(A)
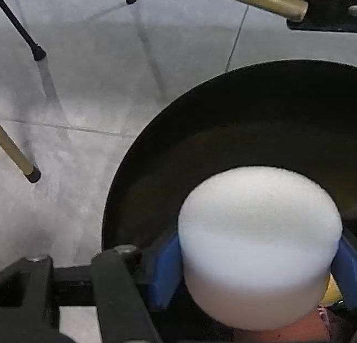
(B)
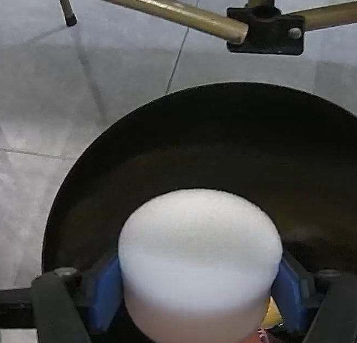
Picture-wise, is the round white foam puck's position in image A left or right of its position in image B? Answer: right
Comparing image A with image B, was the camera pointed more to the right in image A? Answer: no
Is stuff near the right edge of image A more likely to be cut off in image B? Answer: no
